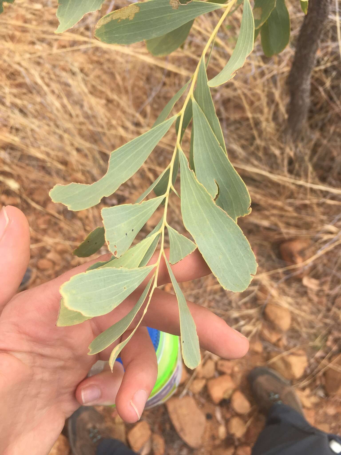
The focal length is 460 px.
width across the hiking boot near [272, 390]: 9 centimetres
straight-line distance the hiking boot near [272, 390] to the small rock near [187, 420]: 22 centimetres
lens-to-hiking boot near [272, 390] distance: 111 centimetres
